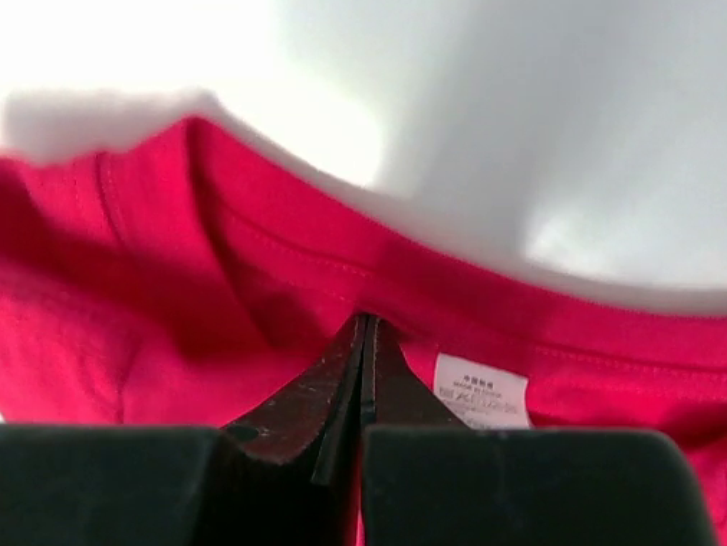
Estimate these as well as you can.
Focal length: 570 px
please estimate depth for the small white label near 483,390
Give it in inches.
Its depth is about 6 inches.
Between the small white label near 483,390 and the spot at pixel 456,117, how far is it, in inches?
The distance is about 3 inches.
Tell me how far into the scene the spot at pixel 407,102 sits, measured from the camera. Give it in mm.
Its depth is about 117 millimetres.
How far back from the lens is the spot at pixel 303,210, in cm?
Roughly 13 centimetres.
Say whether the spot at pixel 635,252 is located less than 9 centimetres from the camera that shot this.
No
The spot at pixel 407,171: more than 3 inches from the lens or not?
Yes
